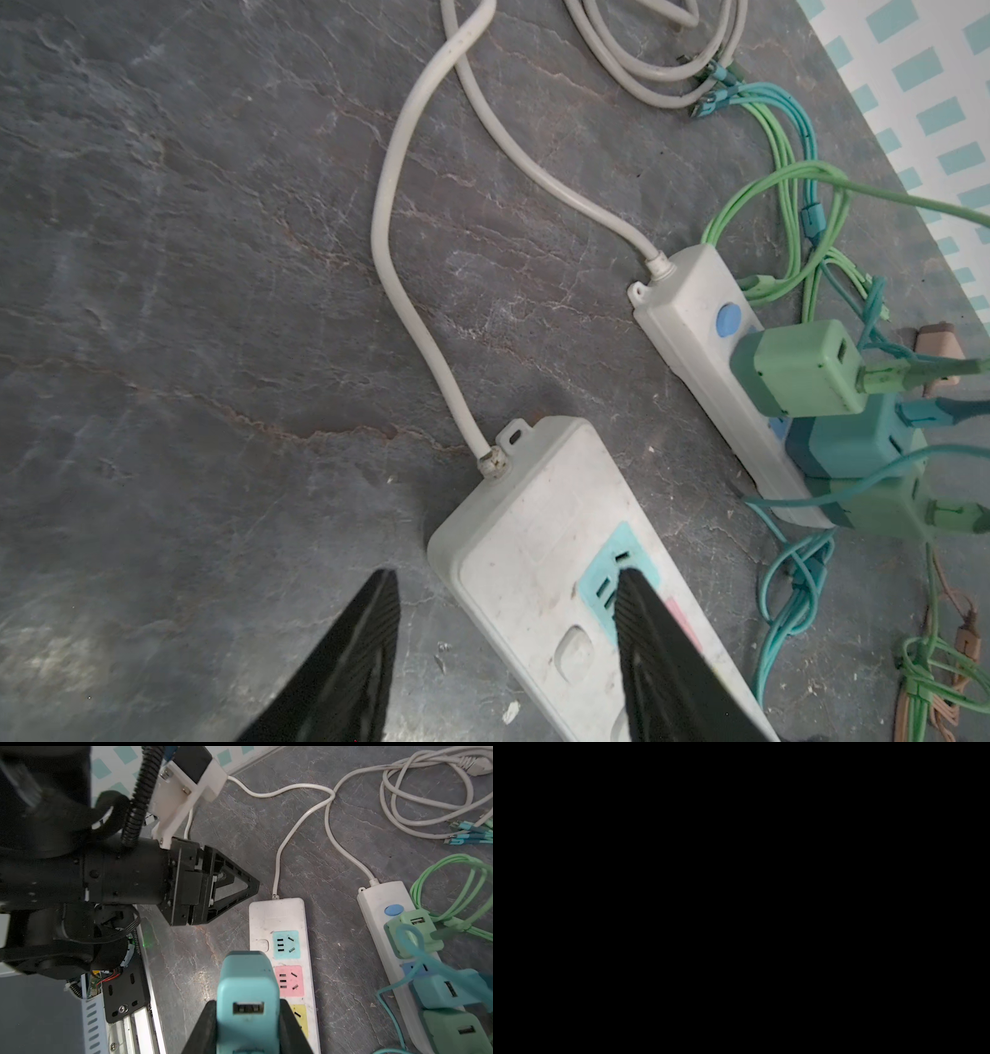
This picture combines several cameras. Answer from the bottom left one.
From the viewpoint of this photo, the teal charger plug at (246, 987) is 8 centimeters away.
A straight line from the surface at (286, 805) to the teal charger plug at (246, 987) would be 36 centimeters long.
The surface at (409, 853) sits 30 centimeters from the camera.
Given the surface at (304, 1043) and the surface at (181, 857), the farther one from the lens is the surface at (181, 857).
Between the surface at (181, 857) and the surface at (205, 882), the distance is 3 centimeters.
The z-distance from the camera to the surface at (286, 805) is 37 centimeters.
